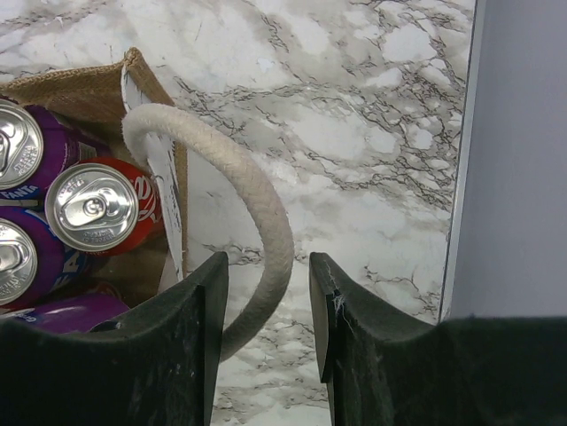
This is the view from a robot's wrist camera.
The picture puts point 538,129 at a depth of 32.4cm.
Comparing how far point 224,68 and point 109,235 are from the camera, the farther is point 224,68.
The z-distance from the camera to point 544,169 is 31.4cm.
From the lens, point 191,89 is about 32.8cm away.
